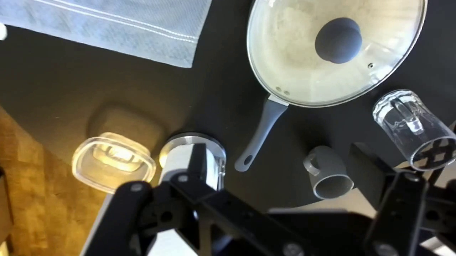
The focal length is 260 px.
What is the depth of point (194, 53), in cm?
48.1
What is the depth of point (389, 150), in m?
0.643
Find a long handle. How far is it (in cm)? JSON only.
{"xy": [264, 131], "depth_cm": 50.8}
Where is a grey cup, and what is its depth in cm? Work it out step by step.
Position in the image: (330, 170)
Edges: (314, 148), (338, 197)
Apparent size = sqrt((338 - 314)**2 + (197 - 148)**2) = 55 px
Physical size ~ 11.9 cm
Distance = focal length * physical size / apparent size = 260 * 11.9 / 55 = 56.3 cm
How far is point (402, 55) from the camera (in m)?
0.428
